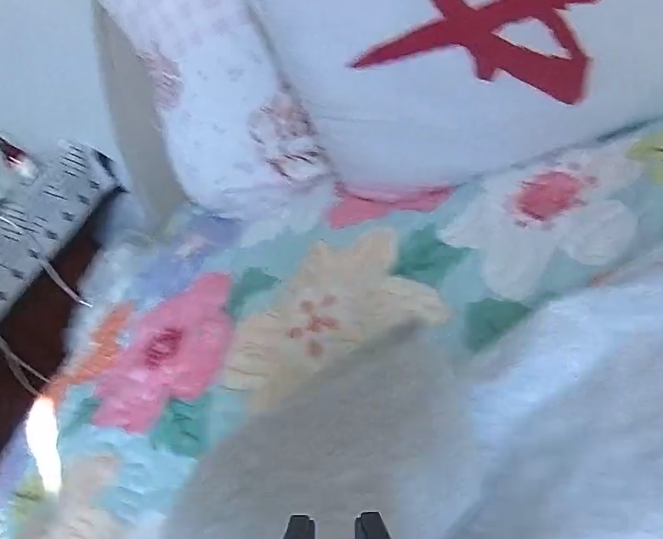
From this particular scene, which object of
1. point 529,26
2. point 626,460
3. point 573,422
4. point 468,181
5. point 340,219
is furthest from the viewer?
point 340,219

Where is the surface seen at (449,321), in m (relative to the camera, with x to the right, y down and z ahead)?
(0.062, 0.027, 0.326)

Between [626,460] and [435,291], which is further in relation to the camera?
[435,291]

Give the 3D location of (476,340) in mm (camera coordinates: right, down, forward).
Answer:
(72, 34, 306)

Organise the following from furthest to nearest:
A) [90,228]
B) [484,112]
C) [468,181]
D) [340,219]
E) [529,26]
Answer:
[90,228] → [340,219] → [468,181] → [484,112] → [529,26]

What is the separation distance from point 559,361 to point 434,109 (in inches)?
7.89

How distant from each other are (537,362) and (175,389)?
0.943 feet

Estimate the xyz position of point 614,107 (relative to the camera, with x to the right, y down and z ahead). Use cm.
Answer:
(16.2, -10.0, 33.3)

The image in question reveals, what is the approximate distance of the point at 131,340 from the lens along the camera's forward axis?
0.551 meters

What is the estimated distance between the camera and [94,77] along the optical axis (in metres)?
0.961

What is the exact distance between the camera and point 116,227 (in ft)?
3.885

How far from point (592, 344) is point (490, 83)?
184 millimetres

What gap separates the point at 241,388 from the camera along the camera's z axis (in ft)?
1.305

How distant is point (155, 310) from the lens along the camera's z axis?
22.11 inches

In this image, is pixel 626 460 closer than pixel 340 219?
Yes

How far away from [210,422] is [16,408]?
29.66 inches

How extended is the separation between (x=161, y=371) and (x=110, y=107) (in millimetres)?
558

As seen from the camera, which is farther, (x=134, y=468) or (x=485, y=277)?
(x=134, y=468)

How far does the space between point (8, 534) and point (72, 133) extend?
83.3 centimetres

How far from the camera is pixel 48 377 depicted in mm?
1031

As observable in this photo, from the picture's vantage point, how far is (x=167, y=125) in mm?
619

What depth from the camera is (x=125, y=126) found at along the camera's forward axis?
2.958 ft

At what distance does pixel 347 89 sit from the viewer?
1.365 ft
